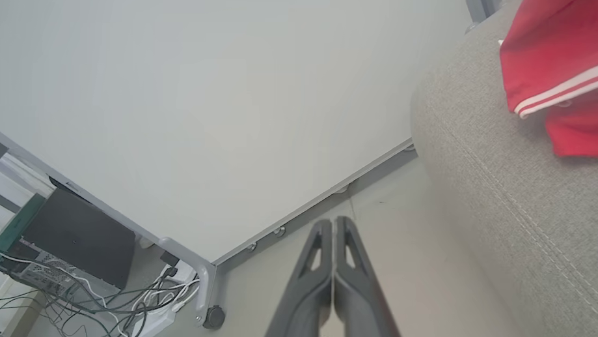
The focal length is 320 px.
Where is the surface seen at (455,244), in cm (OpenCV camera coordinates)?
(31.5, 15.1, 60.7)

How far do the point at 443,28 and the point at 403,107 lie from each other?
0.603 ft

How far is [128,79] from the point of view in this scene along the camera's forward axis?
2.305 feet

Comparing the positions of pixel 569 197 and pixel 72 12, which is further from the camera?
pixel 72 12

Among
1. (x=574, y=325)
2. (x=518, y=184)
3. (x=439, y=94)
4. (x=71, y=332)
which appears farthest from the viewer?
(x=71, y=332)

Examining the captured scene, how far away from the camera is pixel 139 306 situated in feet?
4.144

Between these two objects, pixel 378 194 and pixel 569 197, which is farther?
pixel 378 194

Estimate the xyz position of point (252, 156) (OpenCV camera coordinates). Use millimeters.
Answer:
(-115, -27, 817)

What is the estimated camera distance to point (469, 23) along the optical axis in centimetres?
67.8

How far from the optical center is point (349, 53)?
701 millimetres

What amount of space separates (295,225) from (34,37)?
2.403 feet

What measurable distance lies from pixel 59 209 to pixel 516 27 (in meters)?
1.926

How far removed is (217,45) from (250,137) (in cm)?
20.6

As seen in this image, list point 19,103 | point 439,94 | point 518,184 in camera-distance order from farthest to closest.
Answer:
point 19,103
point 439,94
point 518,184

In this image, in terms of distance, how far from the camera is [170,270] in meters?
1.252

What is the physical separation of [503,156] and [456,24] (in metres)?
0.530

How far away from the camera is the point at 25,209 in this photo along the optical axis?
4.879 ft

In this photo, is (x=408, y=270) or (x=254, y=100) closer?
(x=408, y=270)

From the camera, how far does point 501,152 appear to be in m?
0.272

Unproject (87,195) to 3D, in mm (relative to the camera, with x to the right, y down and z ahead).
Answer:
(-525, 70, 842)

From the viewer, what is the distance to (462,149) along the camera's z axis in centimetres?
32.1

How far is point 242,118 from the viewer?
2.503 feet

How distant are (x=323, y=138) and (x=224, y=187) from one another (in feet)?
0.945
